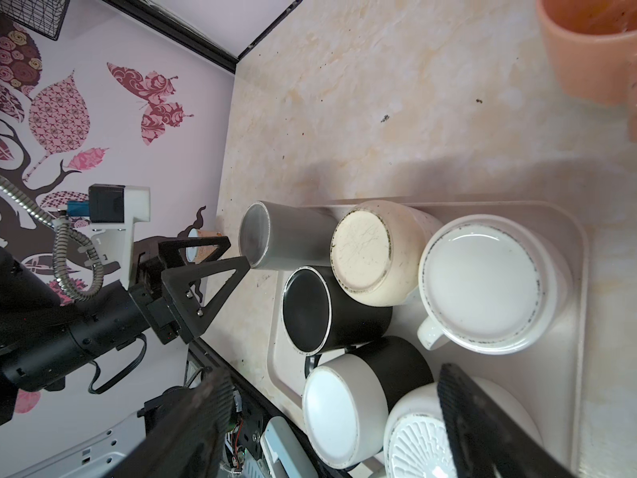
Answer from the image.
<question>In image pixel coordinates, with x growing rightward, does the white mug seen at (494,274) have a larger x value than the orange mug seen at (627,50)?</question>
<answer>No.</answer>
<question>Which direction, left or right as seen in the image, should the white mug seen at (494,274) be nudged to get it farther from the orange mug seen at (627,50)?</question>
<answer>Left.</answer>
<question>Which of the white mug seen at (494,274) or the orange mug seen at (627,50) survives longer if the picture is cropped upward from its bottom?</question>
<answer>The orange mug.</answer>
